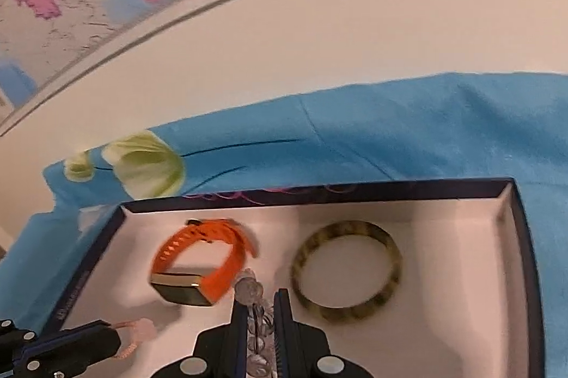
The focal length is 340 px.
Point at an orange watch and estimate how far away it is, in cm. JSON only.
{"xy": [188, 289], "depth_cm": 19.1}
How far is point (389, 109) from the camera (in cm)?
21.4
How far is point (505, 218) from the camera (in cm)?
14.5
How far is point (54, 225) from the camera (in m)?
0.395
